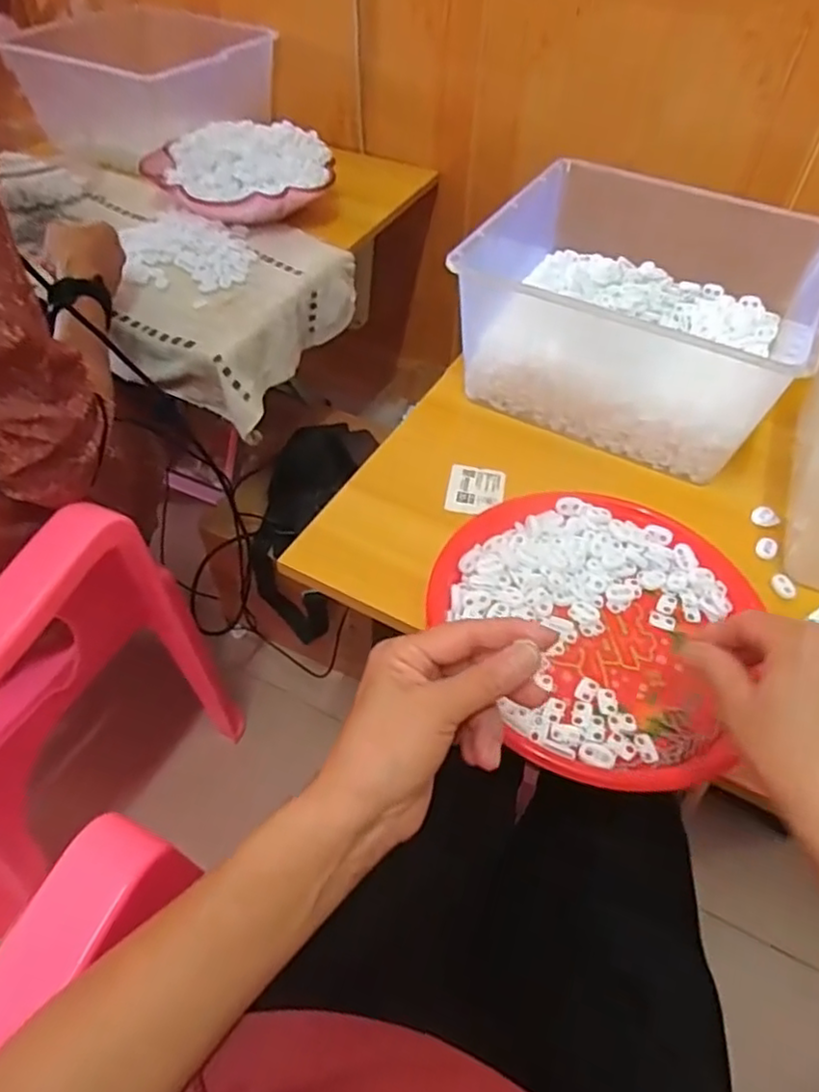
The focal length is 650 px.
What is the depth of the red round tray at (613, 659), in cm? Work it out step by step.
Endpoints: (426, 607), (760, 607)
True size ≈ 24.3 cm
Size in the image = 760 - 426 = 334 px
Depth = focal length × true size / size in the image = 650 × 24.3 / 334 = 47.3 cm
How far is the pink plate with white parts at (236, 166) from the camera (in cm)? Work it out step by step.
Endpoints: (140, 172), (334, 172)
True size ≈ 26.1 cm
Size in the image = 334 - 140 = 194 px
Depth = focal length × true size / size in the image = 650 × 26.1 / 194 = 87.4 cm
